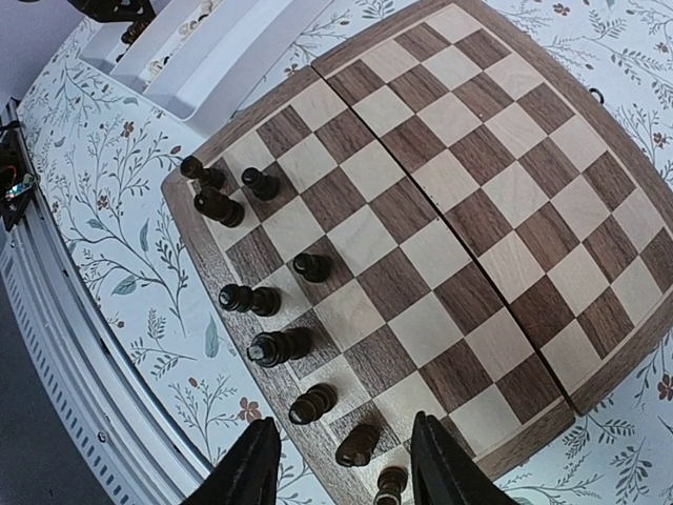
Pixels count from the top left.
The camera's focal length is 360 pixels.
Looking at this photo, what's the depth of point <607, 175>?
Answer:
around 17.4 centimeters
Camera distance of point <446, 241>?
Answer:
around 19.0 centimeters
what is distance of point <539, 466> to the camera
Answer:
around 17.3 centimeters
depth from camera for point <184, 302>
Answer:
around 24.9 centimeters
At what distance from the camera does point <184, 57> appear?
Answer:
around 27.3 centimeters
